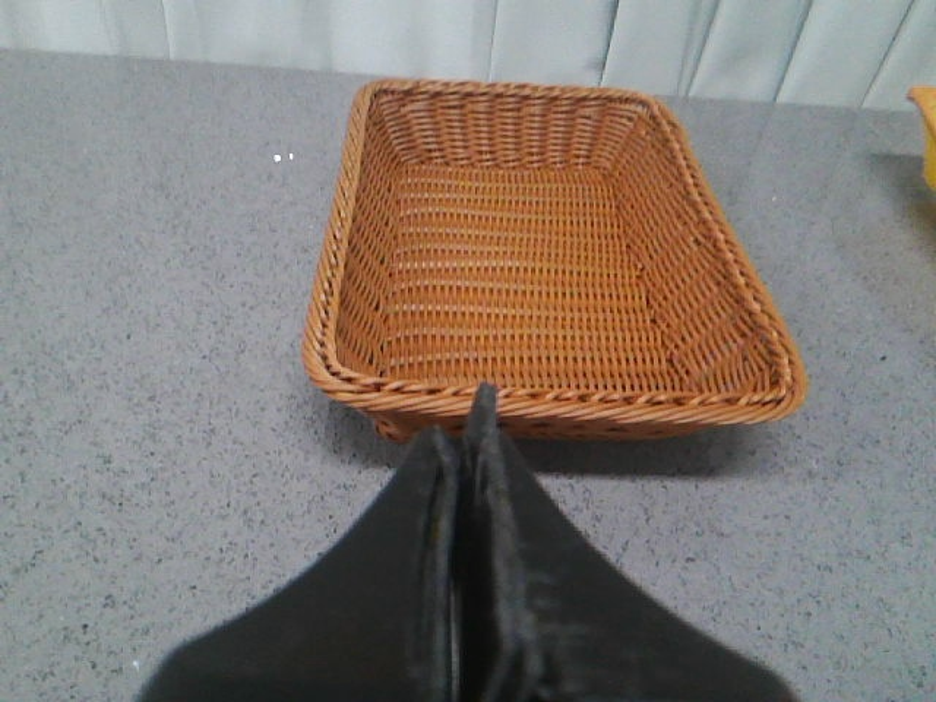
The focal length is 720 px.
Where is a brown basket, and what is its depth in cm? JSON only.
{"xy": [350, 233], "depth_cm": 42.4}
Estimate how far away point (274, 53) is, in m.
0.717
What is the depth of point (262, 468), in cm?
36.2
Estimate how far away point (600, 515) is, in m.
0.357
